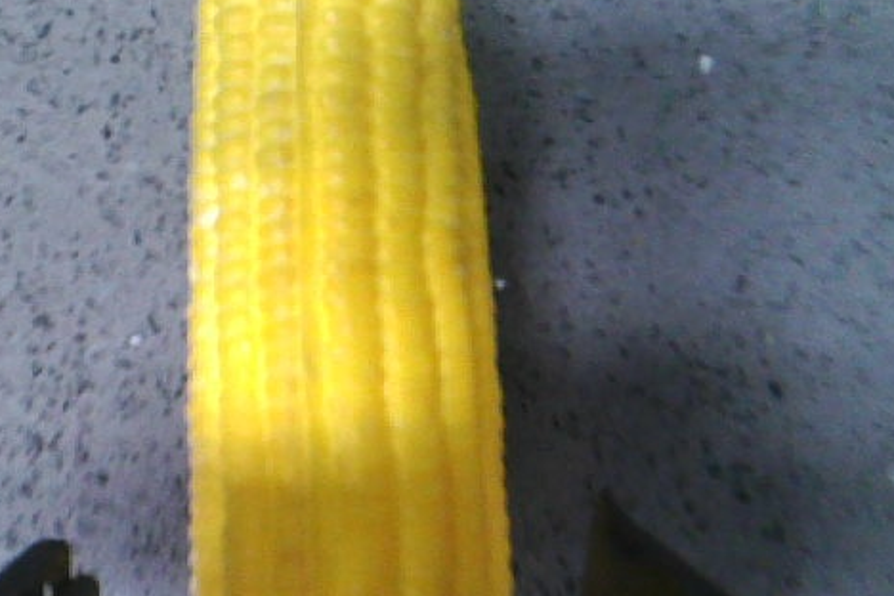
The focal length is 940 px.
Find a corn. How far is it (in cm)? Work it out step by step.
Pixel: (350, 530)
Edges: (191, 350), (493, 342)
Span in the image = sqrt((493 - 191)^2 + (350 - 342)^2) = 302 px
Physical span: about 4.7 cm
Distance from the camera = focal length * physical span / span in the image = 940 * 4.7 / 302 = 14.6 cm
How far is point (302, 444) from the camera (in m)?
0.14
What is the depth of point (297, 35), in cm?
14.4
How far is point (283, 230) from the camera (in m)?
0.14
